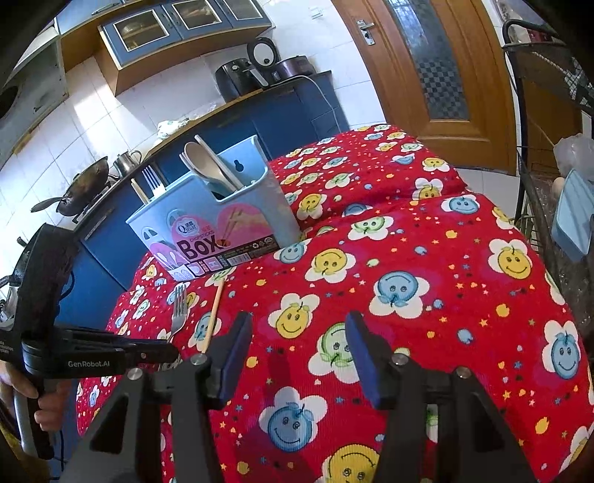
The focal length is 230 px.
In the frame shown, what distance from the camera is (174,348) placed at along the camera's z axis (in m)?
0.177

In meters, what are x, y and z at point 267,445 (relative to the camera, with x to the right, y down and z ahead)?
(-0.017, 0.102, 0.093)

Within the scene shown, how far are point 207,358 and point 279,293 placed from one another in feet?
0.347

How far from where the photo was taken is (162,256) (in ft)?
0.817

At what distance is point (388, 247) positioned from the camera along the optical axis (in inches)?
6.37

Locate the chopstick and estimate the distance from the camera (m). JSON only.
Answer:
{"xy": [214, 316], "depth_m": 0.186}

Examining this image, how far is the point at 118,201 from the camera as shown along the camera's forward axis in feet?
1.874

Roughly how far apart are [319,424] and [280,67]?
1589mm

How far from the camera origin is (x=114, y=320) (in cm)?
29.7

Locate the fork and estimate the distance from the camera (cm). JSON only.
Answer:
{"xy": [178, 308], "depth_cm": 22.6}

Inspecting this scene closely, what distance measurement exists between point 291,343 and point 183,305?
15.0 cm

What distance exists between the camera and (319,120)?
1.182 meters

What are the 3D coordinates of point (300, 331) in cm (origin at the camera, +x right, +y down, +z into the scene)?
(0.2, 4.8, 14.4)

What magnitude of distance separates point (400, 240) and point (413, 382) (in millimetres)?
121

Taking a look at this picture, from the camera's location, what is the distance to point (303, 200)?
0.271 m

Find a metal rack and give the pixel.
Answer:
[550,186]

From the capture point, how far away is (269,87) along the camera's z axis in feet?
3.051

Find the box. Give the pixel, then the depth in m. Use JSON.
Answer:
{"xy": [212, 219], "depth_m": 0.209}

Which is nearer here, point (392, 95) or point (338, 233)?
point (338, 233)

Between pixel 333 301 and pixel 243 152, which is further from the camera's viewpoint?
pixel 243 152

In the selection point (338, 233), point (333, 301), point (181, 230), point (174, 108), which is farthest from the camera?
point (174, 108)

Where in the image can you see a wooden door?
(427, 63)
